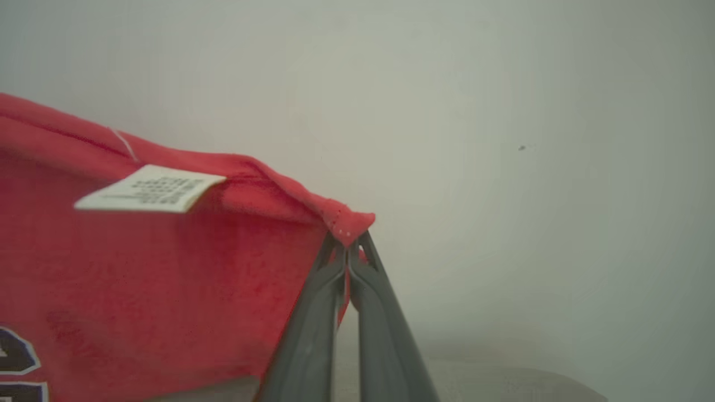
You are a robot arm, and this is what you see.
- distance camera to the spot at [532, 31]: 10.4 inches
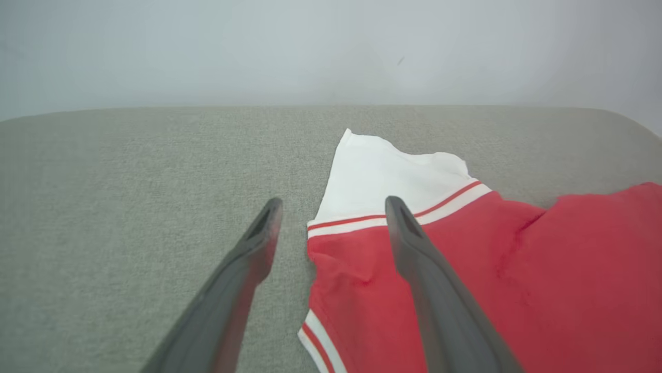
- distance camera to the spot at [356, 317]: 5.7 inches
